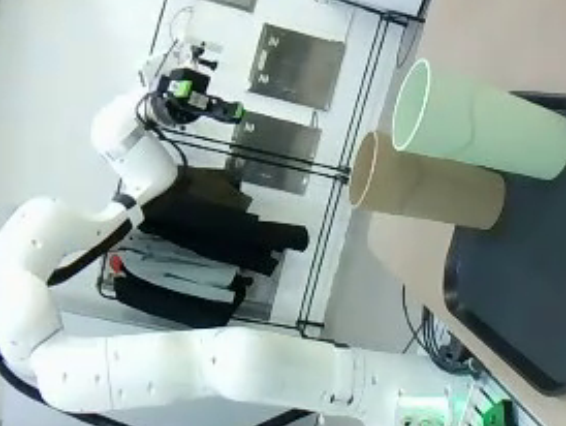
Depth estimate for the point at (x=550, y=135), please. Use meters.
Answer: 0.657 meters.
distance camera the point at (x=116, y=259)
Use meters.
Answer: 4.399 meters.
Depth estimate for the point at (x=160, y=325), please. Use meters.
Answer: 4.426 meters.
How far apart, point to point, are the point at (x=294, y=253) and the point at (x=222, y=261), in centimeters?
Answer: 52.3 centimeters.
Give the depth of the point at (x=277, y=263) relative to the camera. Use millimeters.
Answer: 4657 millimeters.
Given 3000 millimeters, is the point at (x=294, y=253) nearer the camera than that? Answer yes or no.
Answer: No.
